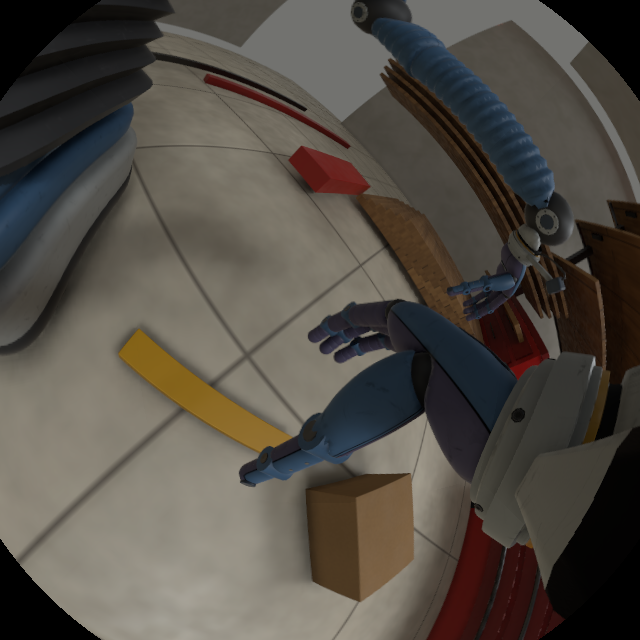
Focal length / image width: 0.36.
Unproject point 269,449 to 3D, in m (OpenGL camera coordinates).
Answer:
(-0.029, -0.074, -0.117)

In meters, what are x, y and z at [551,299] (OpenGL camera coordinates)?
(1.662, 0.147, -1.084)

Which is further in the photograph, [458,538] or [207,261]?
[458,538]

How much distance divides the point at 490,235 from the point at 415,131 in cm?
200.3

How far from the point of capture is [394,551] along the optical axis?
259mm

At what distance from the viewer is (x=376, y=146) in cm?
298.6

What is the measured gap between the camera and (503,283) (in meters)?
0.302

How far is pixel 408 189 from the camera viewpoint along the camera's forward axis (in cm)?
312.3

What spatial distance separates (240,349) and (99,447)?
28.3cm

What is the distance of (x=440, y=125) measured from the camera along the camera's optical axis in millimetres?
1101

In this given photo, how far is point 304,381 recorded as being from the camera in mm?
456

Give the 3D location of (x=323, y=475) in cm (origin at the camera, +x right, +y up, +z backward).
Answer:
(0.7, -30.3, -38.5)

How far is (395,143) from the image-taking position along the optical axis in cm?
282.7

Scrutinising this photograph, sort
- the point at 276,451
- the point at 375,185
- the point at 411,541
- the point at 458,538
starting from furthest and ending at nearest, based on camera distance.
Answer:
the point at 375,185 > the point at 458,538 > the point at 411,541 > the point at 276,451

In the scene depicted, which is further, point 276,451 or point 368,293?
point 368,293

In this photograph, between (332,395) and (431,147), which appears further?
(431,147)

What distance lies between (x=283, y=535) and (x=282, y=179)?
3.251 ft

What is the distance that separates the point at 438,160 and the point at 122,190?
391.0 cm

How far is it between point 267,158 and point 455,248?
3456mm

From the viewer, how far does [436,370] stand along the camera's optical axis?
7.4 centimetres

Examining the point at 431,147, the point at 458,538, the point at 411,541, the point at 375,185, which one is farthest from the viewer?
the point at 431,147

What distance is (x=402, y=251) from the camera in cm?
109.6

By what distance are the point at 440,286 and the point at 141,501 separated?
51.35 inches
